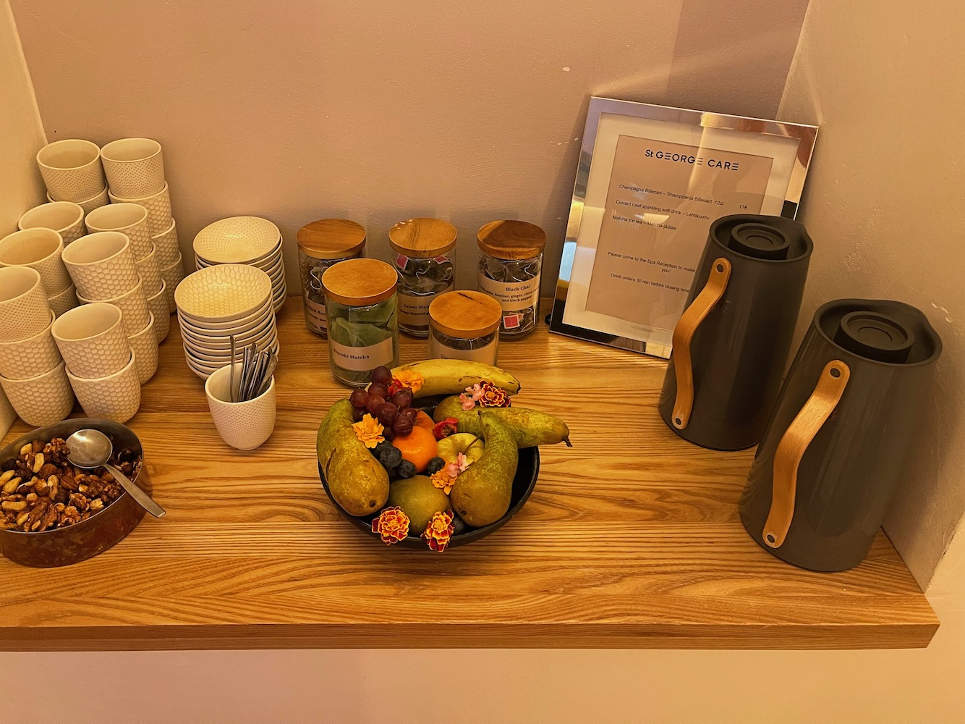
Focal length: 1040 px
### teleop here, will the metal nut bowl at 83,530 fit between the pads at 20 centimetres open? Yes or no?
yes

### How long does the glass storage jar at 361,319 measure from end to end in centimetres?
14.2 centimetres

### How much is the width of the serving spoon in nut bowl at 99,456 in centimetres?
3.4 centimetres

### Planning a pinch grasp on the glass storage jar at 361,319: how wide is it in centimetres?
7.7 centimetres

